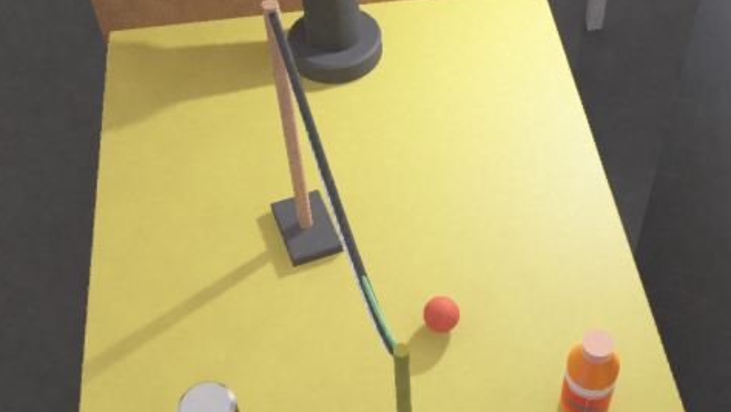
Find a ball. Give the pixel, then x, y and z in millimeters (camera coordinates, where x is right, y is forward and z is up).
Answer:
[441, 314], at (81, 1068, -115)

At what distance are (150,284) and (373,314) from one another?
1.274ft

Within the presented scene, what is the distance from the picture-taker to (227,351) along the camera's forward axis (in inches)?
43.17

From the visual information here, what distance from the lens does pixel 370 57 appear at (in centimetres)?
134.3

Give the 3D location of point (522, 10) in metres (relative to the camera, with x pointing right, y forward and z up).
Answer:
(0.221, 1.430, 0.277)

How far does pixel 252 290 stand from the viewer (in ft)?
3.759

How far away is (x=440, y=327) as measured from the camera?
107.3 centimetres

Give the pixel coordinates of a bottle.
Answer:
(589, 378)

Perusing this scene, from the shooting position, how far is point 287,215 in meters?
1.194

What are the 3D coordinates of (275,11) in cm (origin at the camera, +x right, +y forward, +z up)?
(-8.3, 93.5, 17.9)

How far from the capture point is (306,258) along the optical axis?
1157 millimetres

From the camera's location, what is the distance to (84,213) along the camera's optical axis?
7.488 feet

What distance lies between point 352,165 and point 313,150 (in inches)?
13.71

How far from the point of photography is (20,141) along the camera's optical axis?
243.9cm
